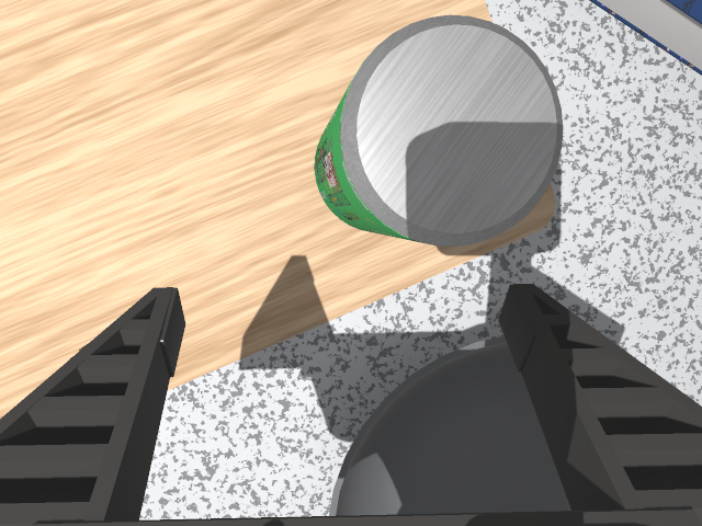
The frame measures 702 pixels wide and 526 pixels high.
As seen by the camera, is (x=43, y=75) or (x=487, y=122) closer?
(x=487, y=122)

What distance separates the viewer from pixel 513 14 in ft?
0.900

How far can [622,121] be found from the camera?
287 mm

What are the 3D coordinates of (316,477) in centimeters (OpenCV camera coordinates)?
(-1.9, 11.5, 28.3)

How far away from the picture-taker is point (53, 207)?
0.826 feet

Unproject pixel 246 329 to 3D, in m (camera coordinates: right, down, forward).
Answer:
(-0.054, 0.034, 0.270)

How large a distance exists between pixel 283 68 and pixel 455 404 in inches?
7.68

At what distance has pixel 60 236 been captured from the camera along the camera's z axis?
25.4 centimetres

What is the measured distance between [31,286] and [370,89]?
20.5cm

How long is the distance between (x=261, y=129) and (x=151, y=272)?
3.56 inches

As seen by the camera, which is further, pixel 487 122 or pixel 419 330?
pixel 419 330

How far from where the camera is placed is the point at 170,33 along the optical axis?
9.92 inches

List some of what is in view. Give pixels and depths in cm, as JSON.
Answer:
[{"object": "can", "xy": [442, 135], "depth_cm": 15.1}, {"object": "bowl", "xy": [452, 444], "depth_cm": 28.7}]

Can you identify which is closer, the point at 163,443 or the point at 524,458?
the point at 163,443

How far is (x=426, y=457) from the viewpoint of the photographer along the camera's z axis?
0.286 metres

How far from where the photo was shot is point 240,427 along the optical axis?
27.5 centimetres

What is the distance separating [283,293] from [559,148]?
6.13 inches

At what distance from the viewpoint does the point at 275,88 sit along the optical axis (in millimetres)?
261
